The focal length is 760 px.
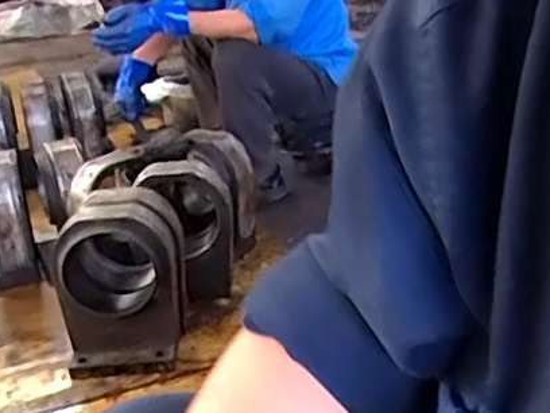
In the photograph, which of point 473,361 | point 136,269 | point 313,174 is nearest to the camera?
point 473,361

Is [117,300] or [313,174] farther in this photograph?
[313,174]

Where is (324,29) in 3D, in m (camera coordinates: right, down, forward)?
(0.137, -0.494, 2.117)

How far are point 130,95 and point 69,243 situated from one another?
35.24 inches

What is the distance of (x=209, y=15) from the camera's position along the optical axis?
193.6cm

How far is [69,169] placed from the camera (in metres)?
1.781

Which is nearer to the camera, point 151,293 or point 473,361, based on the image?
point 473,361

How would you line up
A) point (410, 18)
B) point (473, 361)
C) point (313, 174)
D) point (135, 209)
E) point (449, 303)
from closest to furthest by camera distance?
1. point (410, 18)
2. point (449, 303)
3. point (473, 361)
4. point (135, 209)
5. point (313, 174)

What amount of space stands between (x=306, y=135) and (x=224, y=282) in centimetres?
81.7

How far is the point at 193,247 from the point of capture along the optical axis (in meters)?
1.655

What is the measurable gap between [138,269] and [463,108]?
1.360 meters

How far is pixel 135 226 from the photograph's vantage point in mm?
1390

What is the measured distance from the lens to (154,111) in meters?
2.874

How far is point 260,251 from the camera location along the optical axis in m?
1.925

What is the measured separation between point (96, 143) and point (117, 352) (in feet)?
3.439

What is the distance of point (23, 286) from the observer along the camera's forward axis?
5.924ft

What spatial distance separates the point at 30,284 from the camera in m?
1.817

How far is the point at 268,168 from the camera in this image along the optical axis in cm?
221.9

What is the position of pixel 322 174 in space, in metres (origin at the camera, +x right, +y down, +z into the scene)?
(0.156, -0.103, 2.470)

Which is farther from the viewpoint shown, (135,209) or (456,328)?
(135,209)

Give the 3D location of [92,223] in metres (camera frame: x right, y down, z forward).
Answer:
(-0.320, 0.030, 1.345)

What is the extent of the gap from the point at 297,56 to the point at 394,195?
179.7cm

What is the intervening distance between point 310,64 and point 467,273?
73.21 inches
